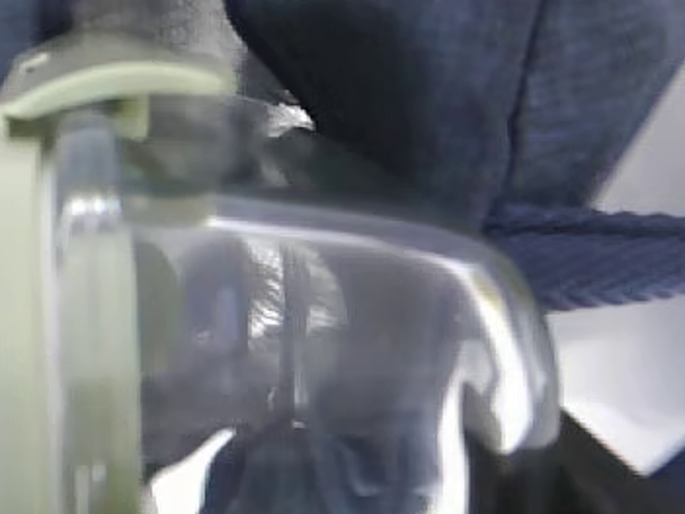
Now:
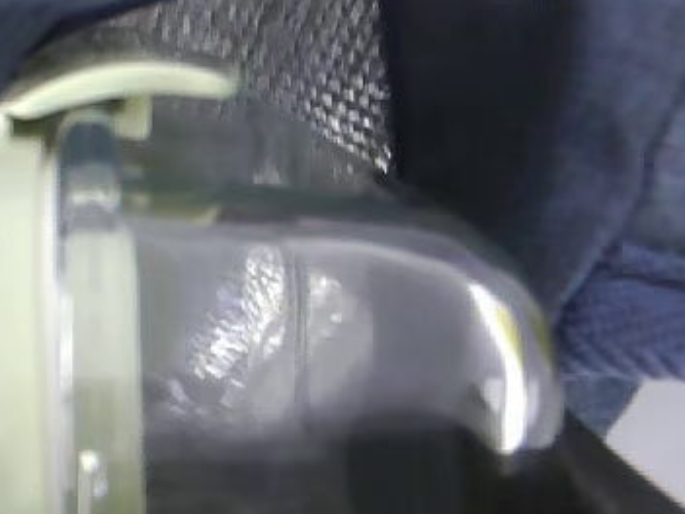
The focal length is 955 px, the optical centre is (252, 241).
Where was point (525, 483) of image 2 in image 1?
on the gripper
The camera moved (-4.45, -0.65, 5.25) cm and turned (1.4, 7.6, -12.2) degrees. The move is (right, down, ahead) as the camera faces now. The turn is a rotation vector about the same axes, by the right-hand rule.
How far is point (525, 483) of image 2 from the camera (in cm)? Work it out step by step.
In image 1: it moves with the camera, so can't triangulate
Estimated depth ~ 10.1 cm
